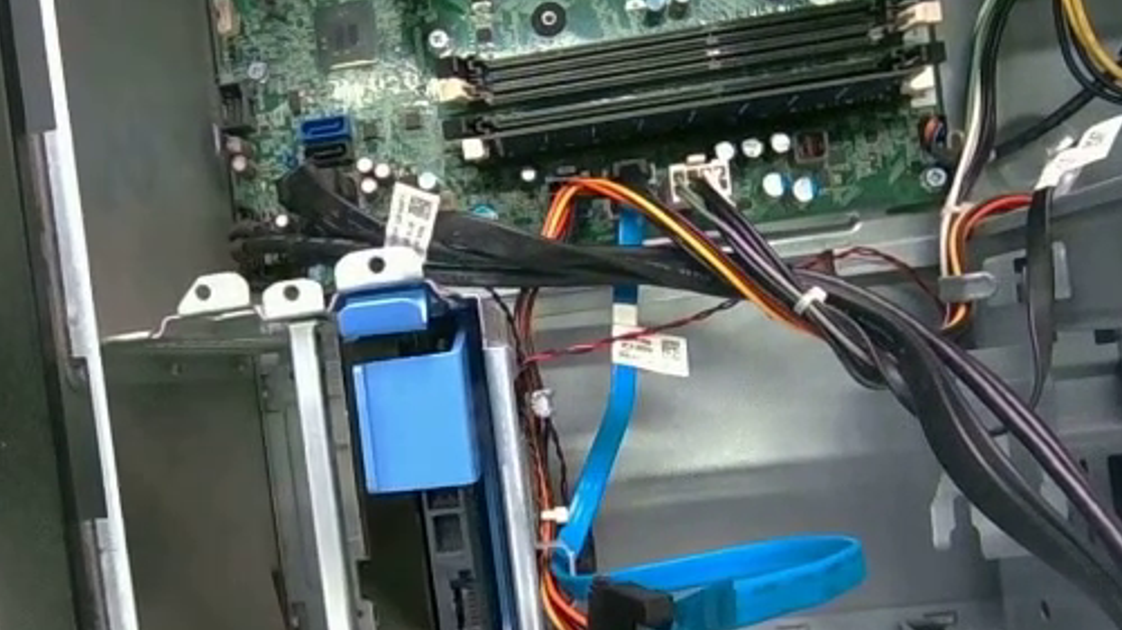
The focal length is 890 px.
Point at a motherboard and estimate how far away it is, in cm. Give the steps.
Position in the image: (481, 16)
Edge pixels: (216, 31), (934, 31)
Size in the image = 934 - 216 = 718 px
True size: about 24.3 cm
Depth = focal length * true size / size in the image = 890 * 24.3 / 718 = 30.1 cm
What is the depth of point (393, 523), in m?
0.18
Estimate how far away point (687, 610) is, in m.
0.19
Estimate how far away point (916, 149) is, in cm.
29.4
